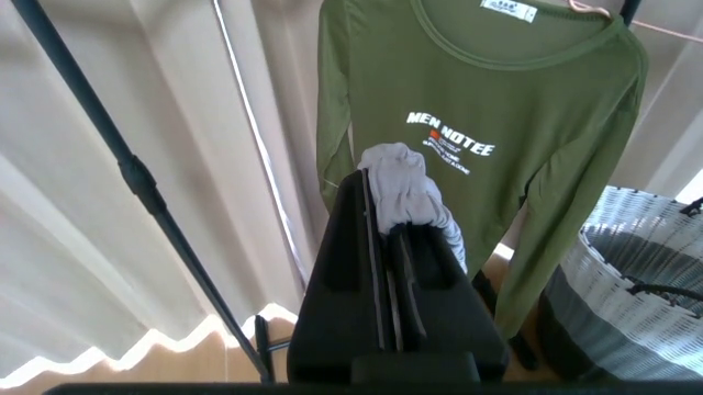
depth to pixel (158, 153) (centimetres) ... 69.8
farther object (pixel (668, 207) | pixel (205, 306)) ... pixel (205, 306)
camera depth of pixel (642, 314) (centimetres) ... 72.7
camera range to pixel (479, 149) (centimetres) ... 57.1
